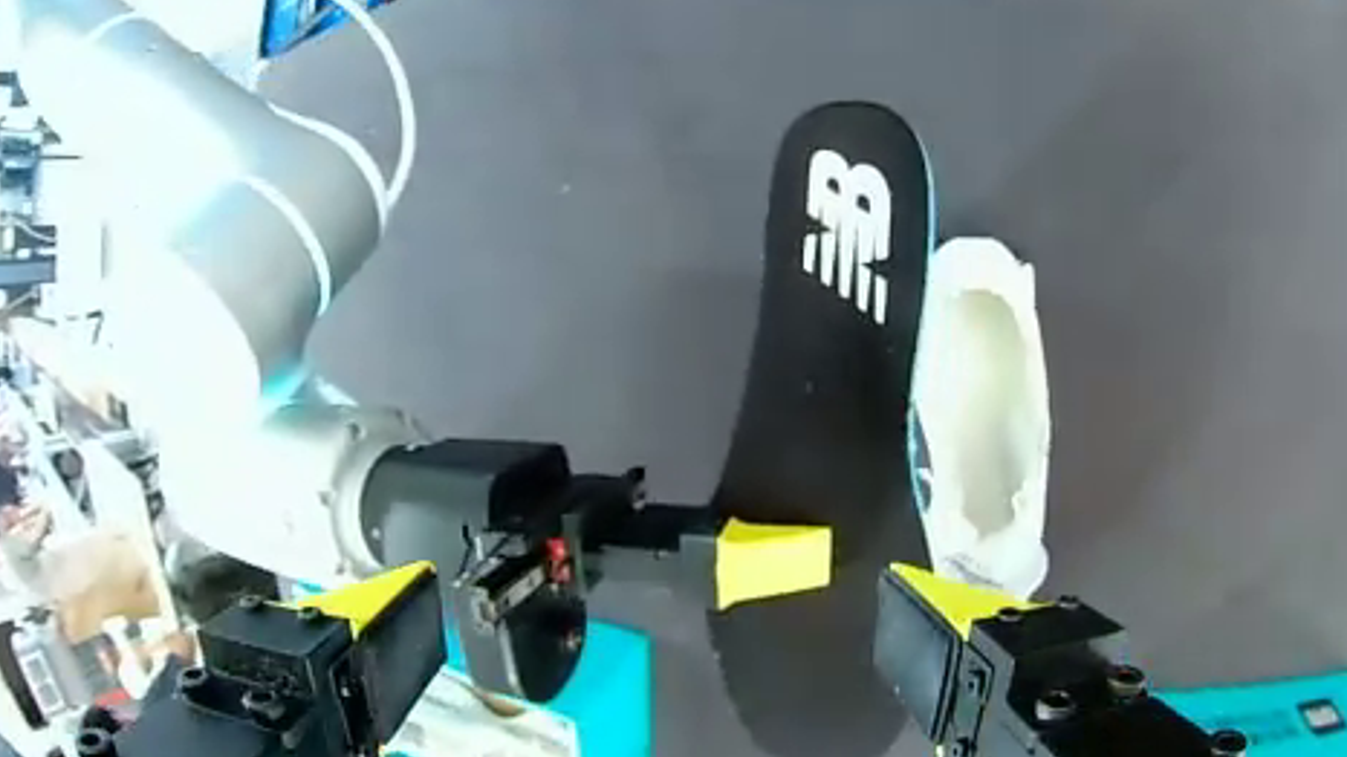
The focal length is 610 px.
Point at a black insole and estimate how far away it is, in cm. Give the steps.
Pixel: (819, 437)
Edge pixels: (735, 433), (905, 441)
Apparent span = sqrt((905 - 735)^2 + (441 - 433)^2) = 170 px
Actual span: about 5.5 cm
Depth = focal length * actual span / apparent span = 610 * 5.5 / 170 = 19.7 cm
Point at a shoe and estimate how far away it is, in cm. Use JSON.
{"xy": [978, 385], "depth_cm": 32.6}
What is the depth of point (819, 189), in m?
0.19
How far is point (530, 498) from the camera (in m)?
0.21
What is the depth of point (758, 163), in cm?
44.2
